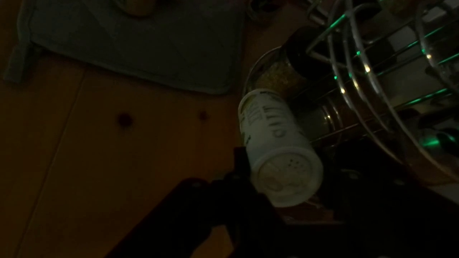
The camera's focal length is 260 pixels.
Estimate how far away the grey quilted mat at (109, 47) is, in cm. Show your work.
Real size: about 21.5 cm
Opposite edges: (14, 47), (240, 47)
Apparent size = 240 - 14 = 226 px
Depth = focal length * real size / apparent size = 260 * 21.5 / 226 = 24.7 cm
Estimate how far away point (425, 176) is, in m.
0.148
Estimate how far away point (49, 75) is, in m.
0.230
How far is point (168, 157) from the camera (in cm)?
24.8
